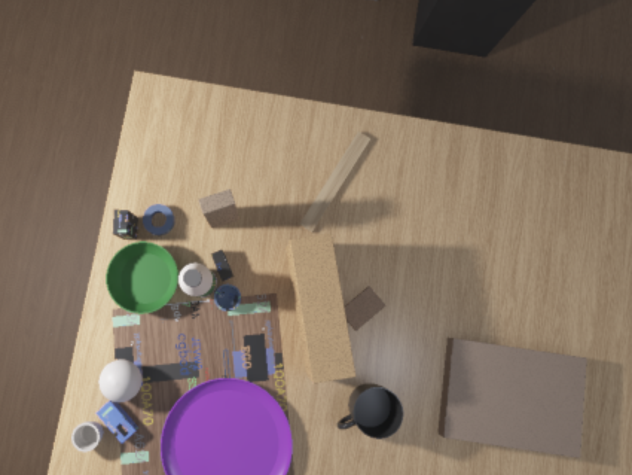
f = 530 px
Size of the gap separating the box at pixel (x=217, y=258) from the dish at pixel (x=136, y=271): 0.066 metres
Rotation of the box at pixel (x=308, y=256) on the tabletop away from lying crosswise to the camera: 81°
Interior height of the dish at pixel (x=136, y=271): 0.035 metres
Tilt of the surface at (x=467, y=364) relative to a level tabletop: 0°
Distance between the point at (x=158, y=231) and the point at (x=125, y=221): 0.077 metres
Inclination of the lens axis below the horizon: 80°
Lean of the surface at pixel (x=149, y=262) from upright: 89°
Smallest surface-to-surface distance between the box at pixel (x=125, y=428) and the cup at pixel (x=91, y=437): 0.012 metres
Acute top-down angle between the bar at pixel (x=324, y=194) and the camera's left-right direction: 58°
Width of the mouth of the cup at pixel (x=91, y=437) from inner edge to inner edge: 0.042 metres
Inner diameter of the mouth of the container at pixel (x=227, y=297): 0.043 metres
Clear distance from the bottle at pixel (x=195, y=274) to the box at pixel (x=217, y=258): 0.009 metres
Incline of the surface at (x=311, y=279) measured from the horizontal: 0°
